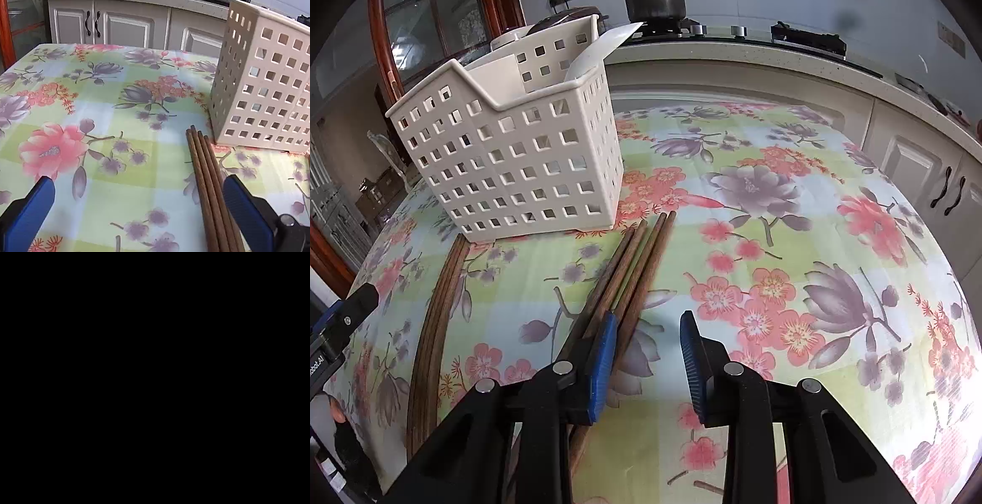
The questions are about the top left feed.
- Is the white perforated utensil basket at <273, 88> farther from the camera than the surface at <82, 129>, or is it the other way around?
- The surface at <82, 129> is the more distant one.
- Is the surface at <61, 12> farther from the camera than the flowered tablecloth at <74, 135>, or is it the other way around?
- The surface at <61, 12> is the more distant one.
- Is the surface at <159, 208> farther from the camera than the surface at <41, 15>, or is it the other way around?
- The surface at <41, 15> is the more distant one.
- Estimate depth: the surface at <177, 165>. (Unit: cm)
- Looks like 19.8 cm.
